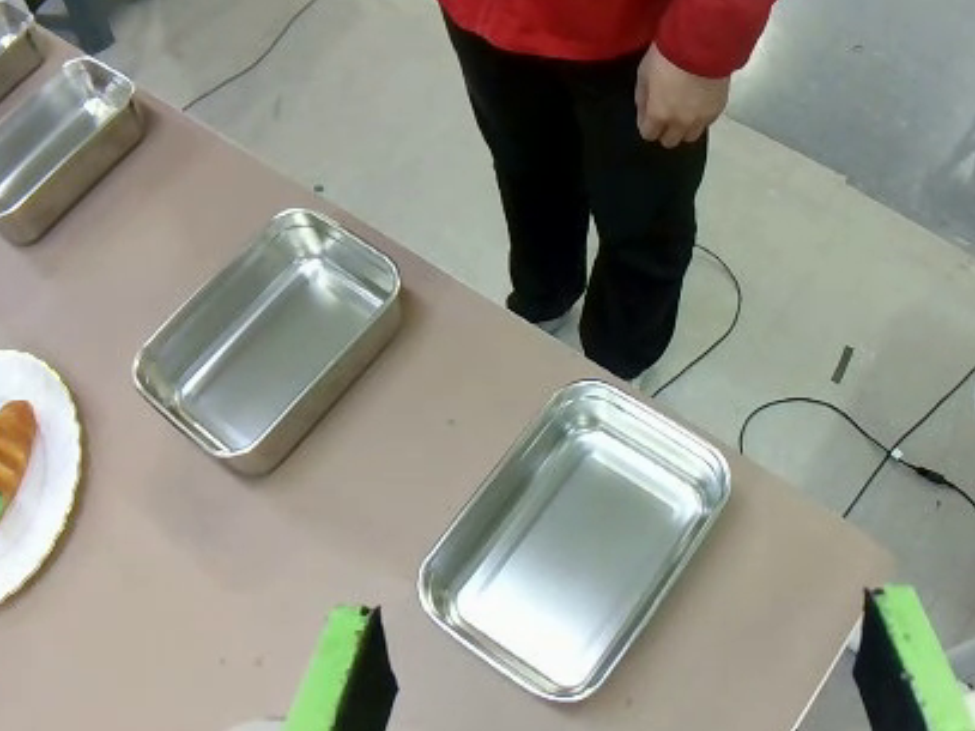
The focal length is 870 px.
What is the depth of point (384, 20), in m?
2.14
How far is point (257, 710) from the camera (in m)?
0.50
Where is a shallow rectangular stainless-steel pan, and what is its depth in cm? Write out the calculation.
Location: (568, 547)
Edges: (486, 657), (664, 420)
Size in the image = √((664 - 486)² + (657 - 420)²) = 296 px
Physical size ≈ 18.8 cm
Distance = focal length · physical size / size in the image = 870 · 18.8 / 296 = 55.3 cm
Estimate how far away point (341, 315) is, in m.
0.64
